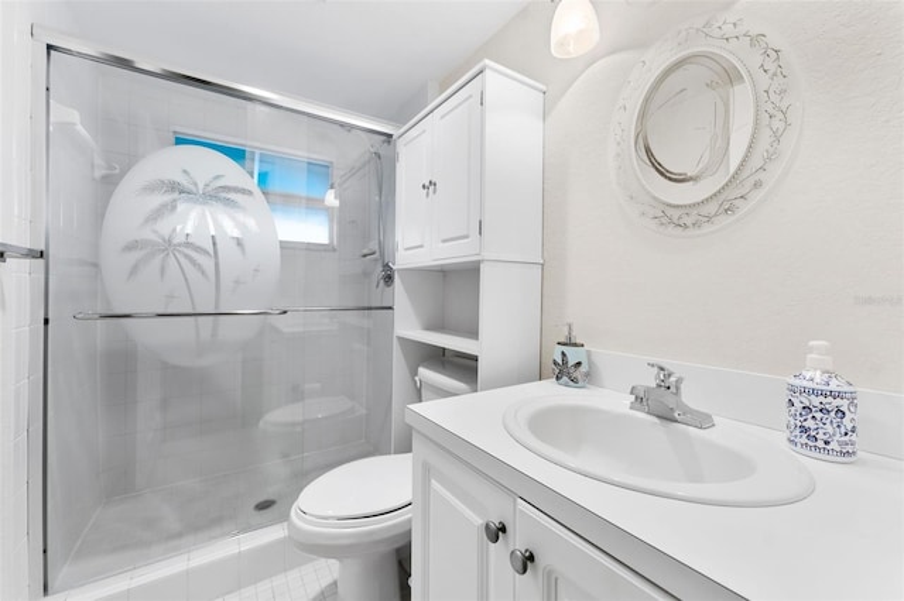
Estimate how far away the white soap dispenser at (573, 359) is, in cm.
115.0
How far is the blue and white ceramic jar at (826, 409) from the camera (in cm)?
66.4
